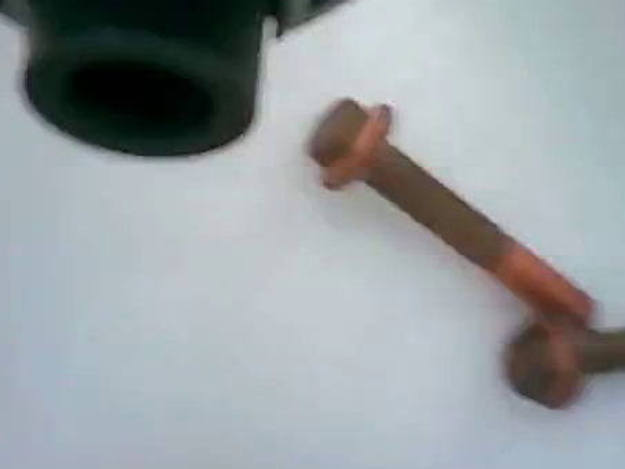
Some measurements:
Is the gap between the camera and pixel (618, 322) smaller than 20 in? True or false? true
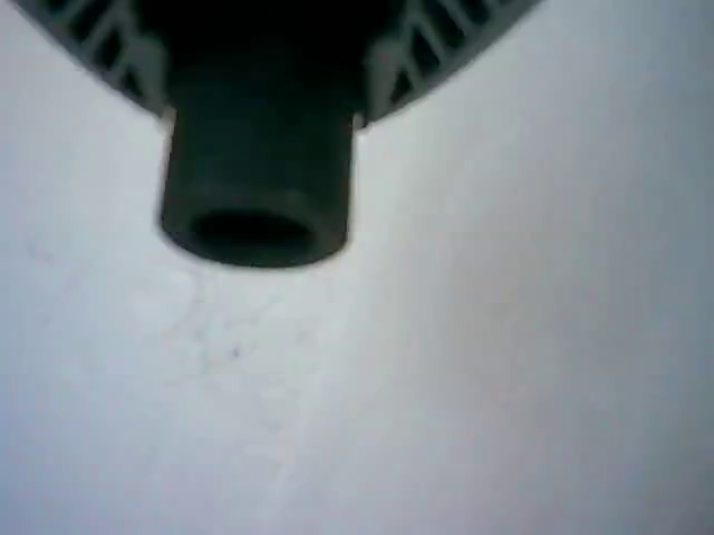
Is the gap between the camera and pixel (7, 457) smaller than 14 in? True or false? true
